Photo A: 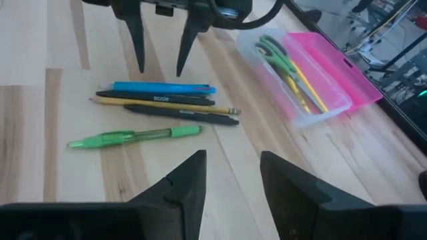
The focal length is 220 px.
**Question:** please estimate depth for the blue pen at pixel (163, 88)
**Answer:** approximately 10.9 inches

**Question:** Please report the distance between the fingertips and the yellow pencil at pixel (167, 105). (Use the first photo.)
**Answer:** approximately 7.0 inches

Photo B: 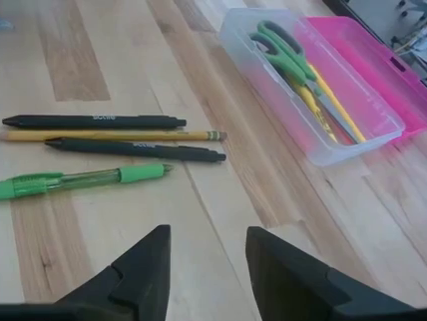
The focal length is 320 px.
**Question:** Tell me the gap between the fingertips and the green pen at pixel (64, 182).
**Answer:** approximately 5.5 inches

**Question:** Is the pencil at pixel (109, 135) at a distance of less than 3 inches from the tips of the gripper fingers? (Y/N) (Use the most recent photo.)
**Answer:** N

